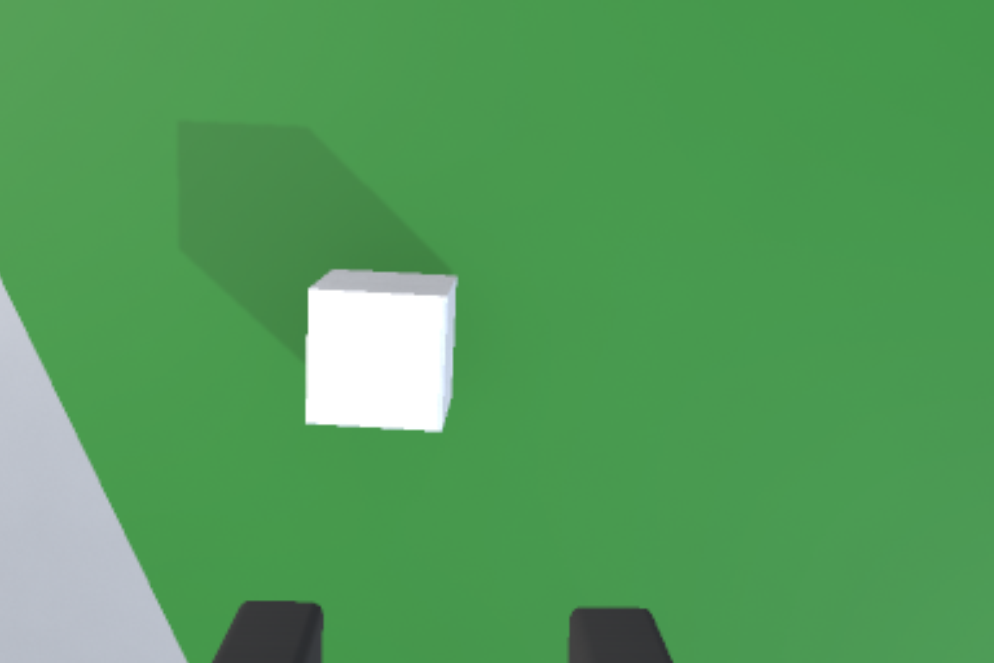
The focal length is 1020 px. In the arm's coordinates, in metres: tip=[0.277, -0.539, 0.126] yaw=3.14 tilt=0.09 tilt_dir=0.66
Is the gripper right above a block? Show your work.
Block: at (381, 350)
Where the gripper would land: (488, 380)
Gap right in the picture ~ -0.019 m
Gap up in the picture ~ 0.012 m
Picture right, in the arm's axes = (cos(yaw), sin(yaw)) = (cos(3.14), sin(3.14)) = (-1.000, 0.002)
Picture up, in the arm's axes = (-sin(yaw), cos(yaw)) = (-0.002, -1.000)
Move = gap right * picture right + gap up * picture up = -0.019 * (-1.000, 0.002) + 0.012 * (-0.002, -1.000) = (0.019, -0.012) m
Target = tip + move = (0.277, -0.539) + (0.019, -0.012) = (0.296, -0.551) m
Distance to move = sqrt(0.019**2 + (-0.012)**2) = 0.022 m
Lined up (within 0.02 m)? 0.022 >= 0.02, so no
